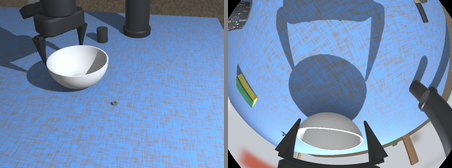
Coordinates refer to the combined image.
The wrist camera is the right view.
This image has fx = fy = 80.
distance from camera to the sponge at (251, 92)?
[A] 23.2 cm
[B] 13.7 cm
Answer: B
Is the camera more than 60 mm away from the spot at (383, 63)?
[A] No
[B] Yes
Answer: B
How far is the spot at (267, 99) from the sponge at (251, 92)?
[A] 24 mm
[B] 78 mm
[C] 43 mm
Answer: B
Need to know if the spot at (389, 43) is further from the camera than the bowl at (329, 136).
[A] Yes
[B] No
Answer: B
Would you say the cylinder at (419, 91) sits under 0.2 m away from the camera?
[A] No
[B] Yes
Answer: B
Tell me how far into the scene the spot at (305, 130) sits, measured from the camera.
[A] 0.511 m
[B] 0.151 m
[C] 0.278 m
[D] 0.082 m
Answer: B
